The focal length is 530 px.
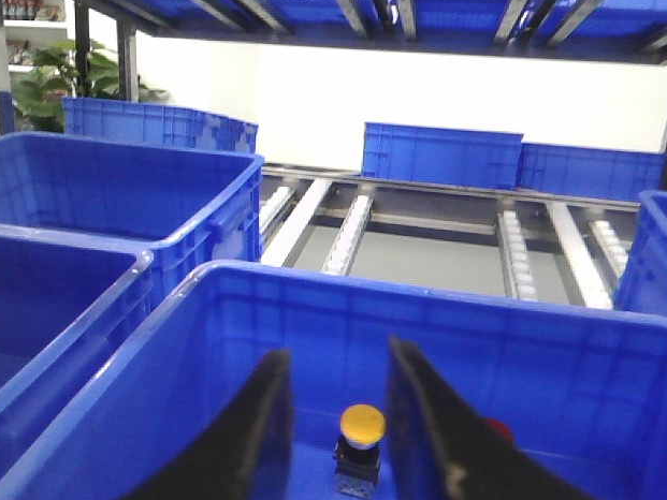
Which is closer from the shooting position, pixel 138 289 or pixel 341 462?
pixel 341 462

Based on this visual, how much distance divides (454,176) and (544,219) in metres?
0.421

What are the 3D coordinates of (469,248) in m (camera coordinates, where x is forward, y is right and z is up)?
(1.090, 0.280, 0.003)

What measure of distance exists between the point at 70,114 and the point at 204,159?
1.084m

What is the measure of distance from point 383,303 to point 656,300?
0.355 meters

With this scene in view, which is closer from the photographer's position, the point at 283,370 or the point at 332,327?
the point at 283,370

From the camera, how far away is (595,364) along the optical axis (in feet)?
1.519

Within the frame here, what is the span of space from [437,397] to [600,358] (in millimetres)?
432

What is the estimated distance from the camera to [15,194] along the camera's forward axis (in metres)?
0.865

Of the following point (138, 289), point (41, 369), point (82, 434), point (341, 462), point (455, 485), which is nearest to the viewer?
point (455, 485)

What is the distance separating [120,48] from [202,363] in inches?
75.89

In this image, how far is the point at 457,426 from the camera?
0.263ft

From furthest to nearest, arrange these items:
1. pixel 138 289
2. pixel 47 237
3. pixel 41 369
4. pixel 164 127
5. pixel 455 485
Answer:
pixel 164 127
pixel 47 237
pixel 138 289
pixel 41 369
pixel 455 485

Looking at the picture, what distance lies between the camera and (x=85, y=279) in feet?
1.766

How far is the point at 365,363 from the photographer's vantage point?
512 mm

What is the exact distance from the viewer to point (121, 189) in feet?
2.839

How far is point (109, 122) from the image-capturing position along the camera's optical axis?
1.637 metres

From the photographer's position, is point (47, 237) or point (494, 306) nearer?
point (494, 306)

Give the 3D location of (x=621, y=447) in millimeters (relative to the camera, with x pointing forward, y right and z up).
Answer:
(494, 263, -181)

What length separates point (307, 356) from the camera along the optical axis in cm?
52.4

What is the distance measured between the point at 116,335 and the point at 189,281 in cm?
7.5

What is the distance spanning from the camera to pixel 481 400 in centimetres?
50.2

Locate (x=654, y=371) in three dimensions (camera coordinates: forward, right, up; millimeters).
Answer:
(453, 270, -102)
